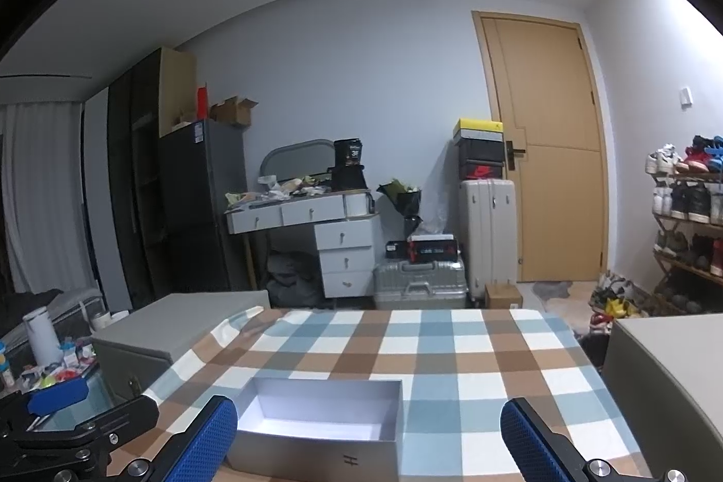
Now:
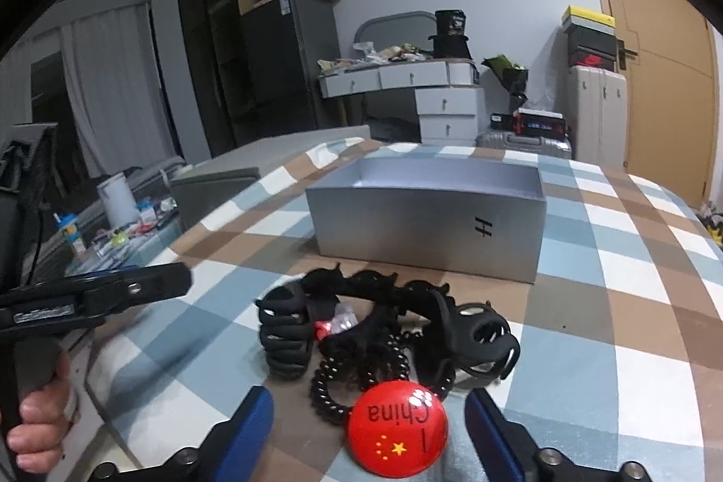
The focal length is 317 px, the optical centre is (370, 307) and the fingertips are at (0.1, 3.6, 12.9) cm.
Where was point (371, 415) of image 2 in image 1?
out of view
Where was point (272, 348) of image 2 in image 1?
out of view
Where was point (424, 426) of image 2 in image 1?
out of view
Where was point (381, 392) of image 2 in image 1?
out of view
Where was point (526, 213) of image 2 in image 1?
[381, 449]
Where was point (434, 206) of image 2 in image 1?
[311, 449]
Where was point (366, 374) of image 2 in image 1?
out of view
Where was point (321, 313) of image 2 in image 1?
out of view
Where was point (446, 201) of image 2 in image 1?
[321, 445]
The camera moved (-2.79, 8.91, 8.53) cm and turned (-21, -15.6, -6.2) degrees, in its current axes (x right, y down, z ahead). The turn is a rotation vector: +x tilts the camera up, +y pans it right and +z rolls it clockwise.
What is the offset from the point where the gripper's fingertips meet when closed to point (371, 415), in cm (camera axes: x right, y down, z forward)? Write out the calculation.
Match in image 1: out of view, so can't triangulate
Depth by eye ≈ 12.7 cm
Right of the camera ≈ 0.0 cm
Down from the camera ≈ 4.5 cm
Offset = (right, down, depth) - fingertips = (0.0, 4.5, 12.7) - (0.1, 3.6, 12.9) = (-0.1, 0.9, -0.2) cm
Between the fingers? yes
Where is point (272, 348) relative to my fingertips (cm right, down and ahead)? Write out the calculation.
Match in image 1: out of view, so can't triangulate
Depth by eye ≈ 15.7 cm
Right of the camera ≈ -5.1 cm
Down from the camera ≈ 2.1 cm
Offset = (right, down, depth) - fingertips = (-5.1, 2.1, 15.7) - (0.1, 3.6, 12.9) = (-5.2, -1.5, 2.8) cm
Between the fingers? no
